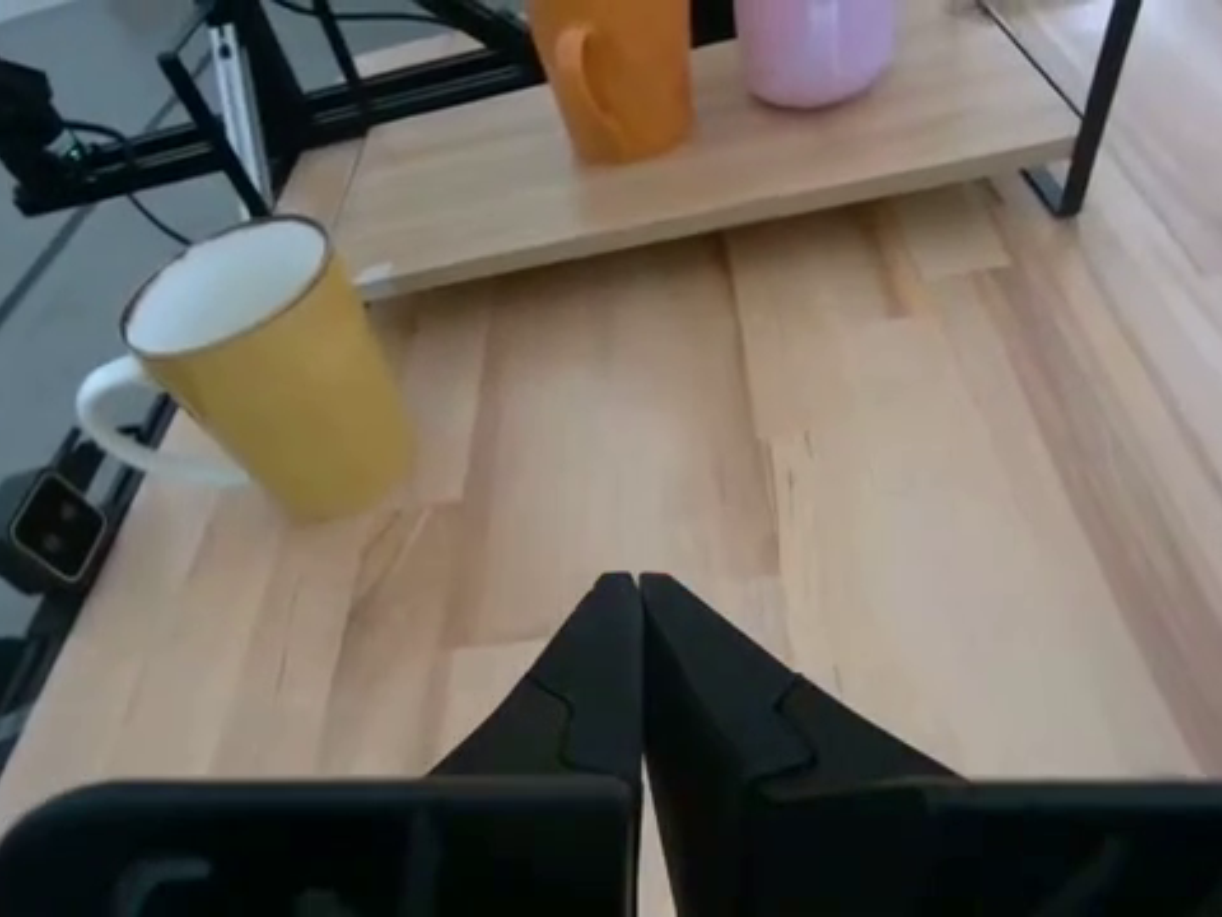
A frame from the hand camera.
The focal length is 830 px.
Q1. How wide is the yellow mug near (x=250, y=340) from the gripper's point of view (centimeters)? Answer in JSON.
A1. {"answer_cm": 12.9}

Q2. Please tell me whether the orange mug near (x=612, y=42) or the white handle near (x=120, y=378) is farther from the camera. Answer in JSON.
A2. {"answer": "orange mug"}

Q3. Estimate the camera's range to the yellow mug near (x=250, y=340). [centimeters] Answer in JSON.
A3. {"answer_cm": 31.9}

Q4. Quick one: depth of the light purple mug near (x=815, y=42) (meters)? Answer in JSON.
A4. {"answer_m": 0.418}

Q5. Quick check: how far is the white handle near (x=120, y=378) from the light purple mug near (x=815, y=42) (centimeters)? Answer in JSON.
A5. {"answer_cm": 36.8}

